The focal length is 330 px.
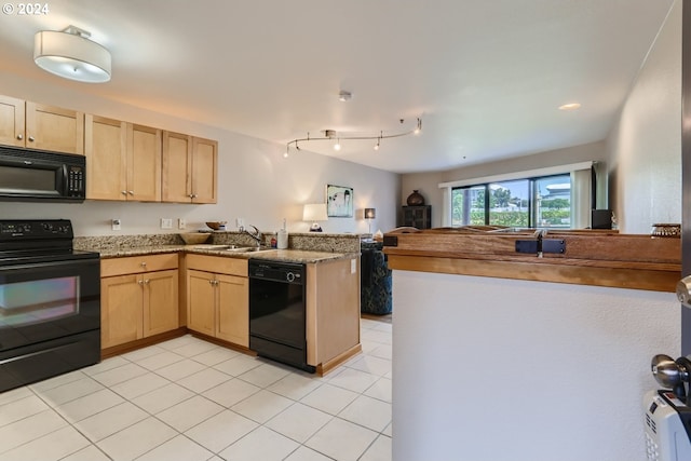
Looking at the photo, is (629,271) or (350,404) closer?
(629,271)

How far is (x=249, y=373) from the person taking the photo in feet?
8.32

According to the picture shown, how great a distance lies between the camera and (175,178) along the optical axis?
11.2 ft

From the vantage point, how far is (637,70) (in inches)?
104

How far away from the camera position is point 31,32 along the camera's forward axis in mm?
2092

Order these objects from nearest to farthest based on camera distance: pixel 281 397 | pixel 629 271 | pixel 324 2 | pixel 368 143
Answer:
pixel 629 271 → pixel 324 2 → pixel 281 397 → pixel 368 143

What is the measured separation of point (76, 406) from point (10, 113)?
2165mm

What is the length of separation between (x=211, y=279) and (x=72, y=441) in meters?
1.50

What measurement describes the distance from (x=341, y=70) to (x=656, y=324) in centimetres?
257

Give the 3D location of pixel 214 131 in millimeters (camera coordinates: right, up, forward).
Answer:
(-1679, 1271, 4160)

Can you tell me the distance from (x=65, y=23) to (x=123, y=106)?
1454 millimetres

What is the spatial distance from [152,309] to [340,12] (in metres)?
2.95

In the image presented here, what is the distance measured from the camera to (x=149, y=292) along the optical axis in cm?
305

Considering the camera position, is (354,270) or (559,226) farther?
(559,226)

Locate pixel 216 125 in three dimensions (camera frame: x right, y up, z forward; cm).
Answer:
(-163, 132, 411)

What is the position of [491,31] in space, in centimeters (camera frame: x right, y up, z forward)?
(94, 128, 210)

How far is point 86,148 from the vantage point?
280 cm

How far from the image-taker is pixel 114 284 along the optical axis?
2.81 m

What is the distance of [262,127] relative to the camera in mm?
4184

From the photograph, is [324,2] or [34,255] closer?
[324,2]

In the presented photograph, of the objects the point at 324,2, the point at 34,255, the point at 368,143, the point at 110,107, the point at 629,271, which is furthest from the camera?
the point at 368,143

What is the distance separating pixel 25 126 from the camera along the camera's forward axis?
97.8 inches

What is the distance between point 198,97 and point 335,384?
2925 millimetres
